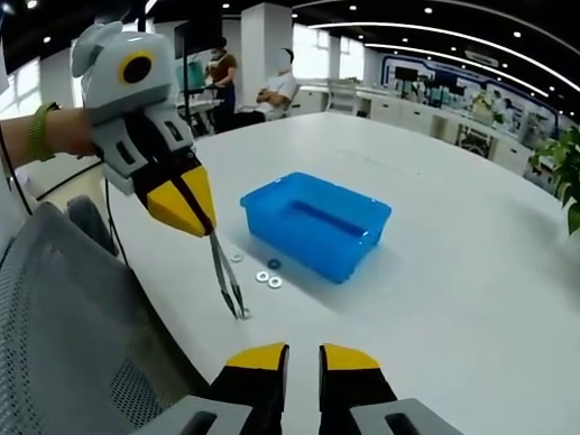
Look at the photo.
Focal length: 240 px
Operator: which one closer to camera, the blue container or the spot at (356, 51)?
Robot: Pretty sure it's the blue container.
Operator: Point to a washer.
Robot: (245, 314)
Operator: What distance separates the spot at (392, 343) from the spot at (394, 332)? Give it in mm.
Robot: My estimate is 13 mm.
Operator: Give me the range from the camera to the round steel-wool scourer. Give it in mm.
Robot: This photo doesn't show any round steel-wool scourer.
